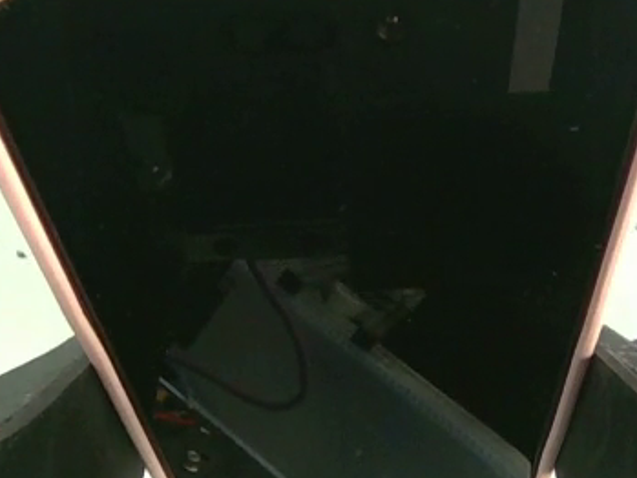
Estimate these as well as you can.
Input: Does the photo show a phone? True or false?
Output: True
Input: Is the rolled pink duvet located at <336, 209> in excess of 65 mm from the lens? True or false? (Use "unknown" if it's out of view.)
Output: unknown
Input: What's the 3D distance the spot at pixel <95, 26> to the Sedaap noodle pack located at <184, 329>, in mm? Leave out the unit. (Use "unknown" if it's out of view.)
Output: unknown
